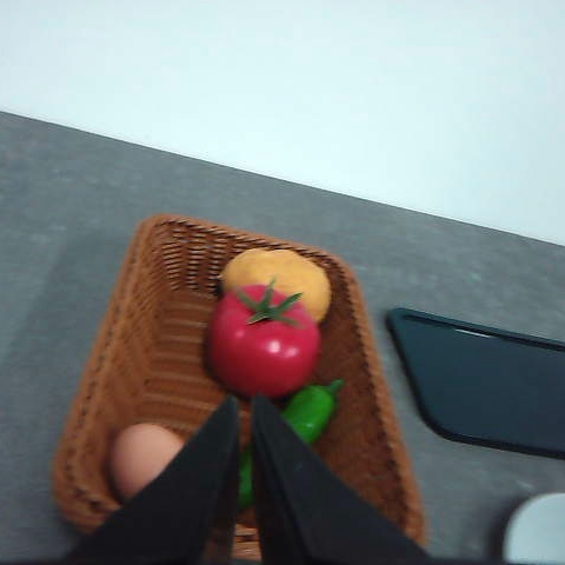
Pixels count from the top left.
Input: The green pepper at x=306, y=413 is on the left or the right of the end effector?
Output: To line up with the green pepper at x=306, y=413, the gripper must shift right.
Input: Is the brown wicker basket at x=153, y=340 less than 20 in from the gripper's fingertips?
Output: Yes.
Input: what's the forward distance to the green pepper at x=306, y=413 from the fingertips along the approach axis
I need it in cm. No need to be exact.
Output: Only counting the approach direction, the green pepper at x=306, y=413 is forward of the fingertip plane by 20 cm.
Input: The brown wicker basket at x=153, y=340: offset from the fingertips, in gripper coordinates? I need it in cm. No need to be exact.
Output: The fingertips will meet the brown wicker basket at x=153, y=340 after a gripper-frame move of 7 cm left, 11 cm down and 26 cm forward.
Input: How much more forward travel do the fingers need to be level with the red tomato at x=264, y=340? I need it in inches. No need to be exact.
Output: The approach depth from the fingertips to the red tomato at x=264, y=340 is about 8 in.
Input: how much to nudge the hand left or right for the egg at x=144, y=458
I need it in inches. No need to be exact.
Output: The arm's lateral step to align the jaws with the egg at x=144, y=458 is 2 in left.
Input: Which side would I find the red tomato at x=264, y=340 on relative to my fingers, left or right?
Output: To grasp the red tomato at x=264, y=340, the jaws have to slide right.
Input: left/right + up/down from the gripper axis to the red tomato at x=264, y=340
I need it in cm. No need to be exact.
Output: Aligning the claw with the red tomato at x=264, y=340 in gripper coordinates takes 1 cm right and 9 cm down.
